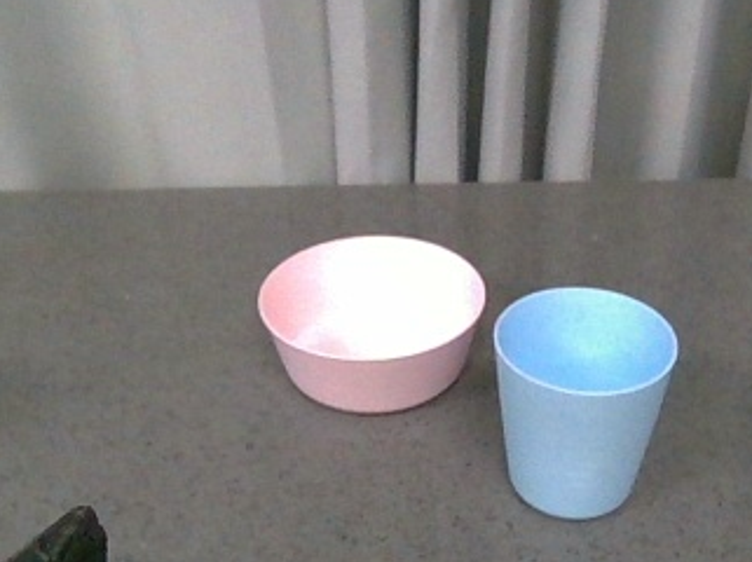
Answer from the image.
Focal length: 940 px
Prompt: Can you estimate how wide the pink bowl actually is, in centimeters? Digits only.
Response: 11.2

